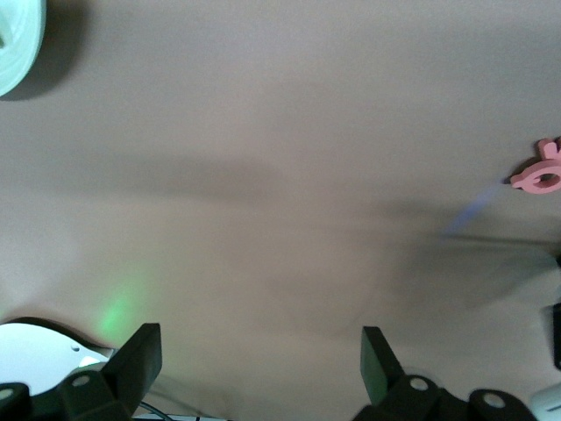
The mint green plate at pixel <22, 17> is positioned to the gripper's left.
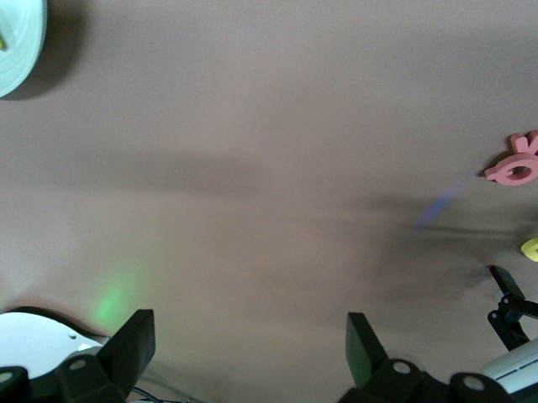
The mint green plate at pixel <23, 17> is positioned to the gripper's left.
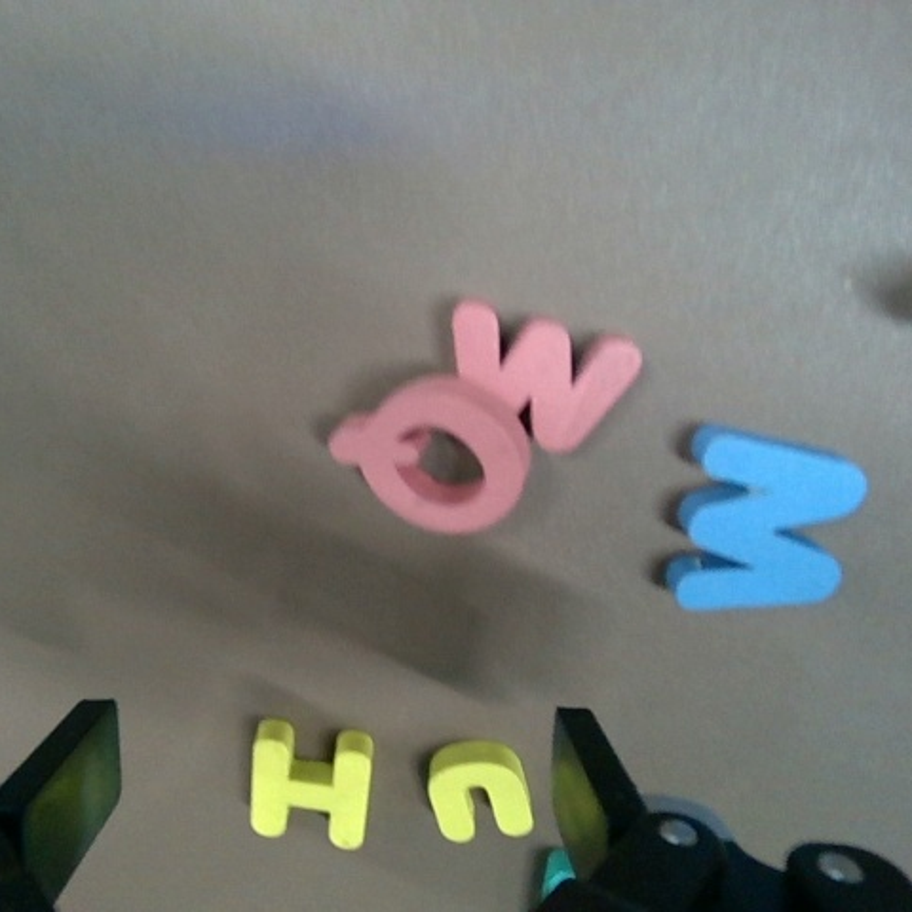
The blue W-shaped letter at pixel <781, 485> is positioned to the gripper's right.
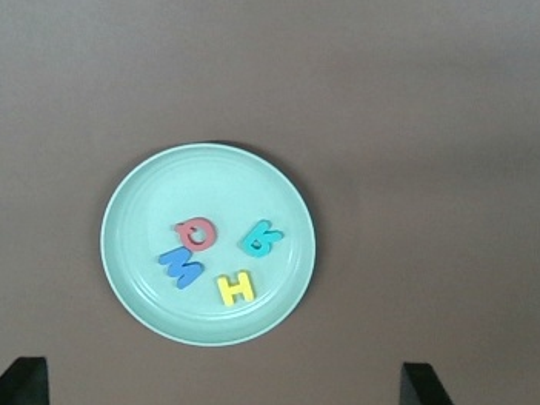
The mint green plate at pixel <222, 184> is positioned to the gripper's left.
